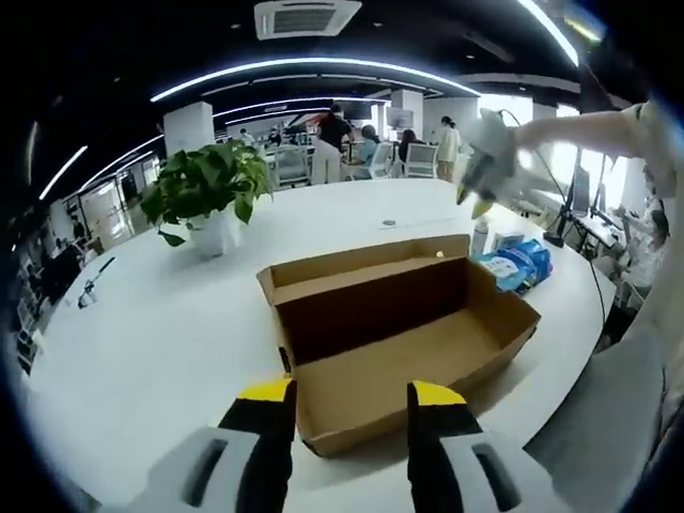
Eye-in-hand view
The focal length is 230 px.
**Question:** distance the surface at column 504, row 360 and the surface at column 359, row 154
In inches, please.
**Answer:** Straight line: 116.4 inches.

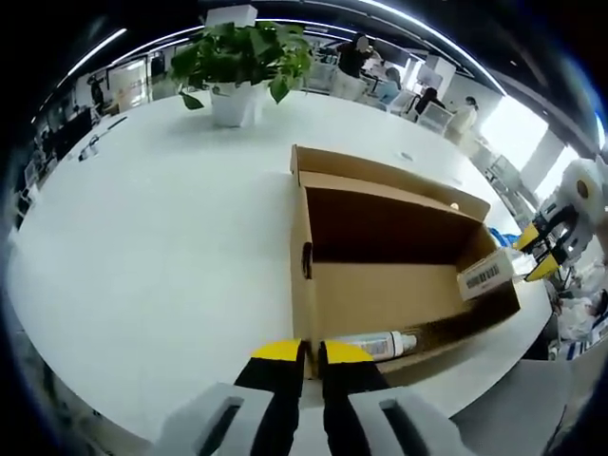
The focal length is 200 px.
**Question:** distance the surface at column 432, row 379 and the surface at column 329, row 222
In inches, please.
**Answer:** Straight line: 9.2 inches.

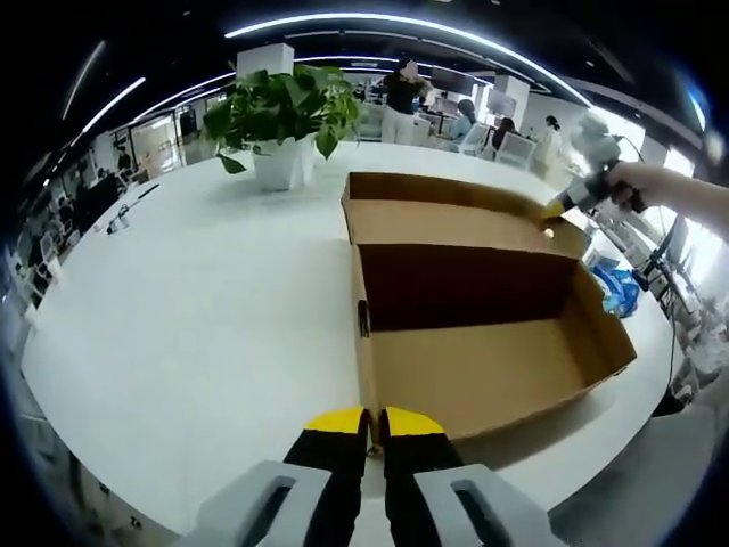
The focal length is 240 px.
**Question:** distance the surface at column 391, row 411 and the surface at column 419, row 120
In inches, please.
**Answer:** Straight line: 118.1 inches.

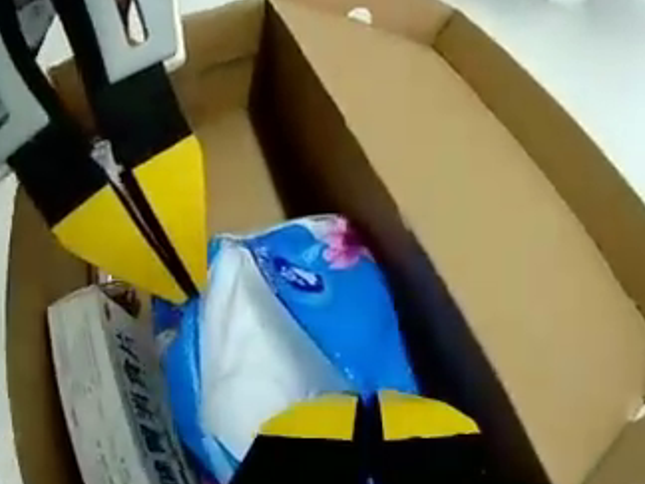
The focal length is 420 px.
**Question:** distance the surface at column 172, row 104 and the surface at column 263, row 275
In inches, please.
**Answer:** Straight line: 2.6 inches.

